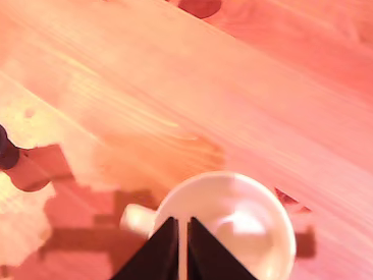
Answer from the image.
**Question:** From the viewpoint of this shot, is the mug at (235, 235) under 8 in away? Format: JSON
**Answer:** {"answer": false}

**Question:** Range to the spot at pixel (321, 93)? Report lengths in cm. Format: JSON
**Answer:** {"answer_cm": 37.2}

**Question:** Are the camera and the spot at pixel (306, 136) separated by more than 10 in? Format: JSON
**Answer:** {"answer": true}

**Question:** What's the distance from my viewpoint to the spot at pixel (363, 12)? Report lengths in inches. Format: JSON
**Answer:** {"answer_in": 15.4}

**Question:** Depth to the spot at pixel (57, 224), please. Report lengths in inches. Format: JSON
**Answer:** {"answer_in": 14.4}

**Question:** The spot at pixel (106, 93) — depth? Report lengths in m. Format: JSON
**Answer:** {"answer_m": 0.400}

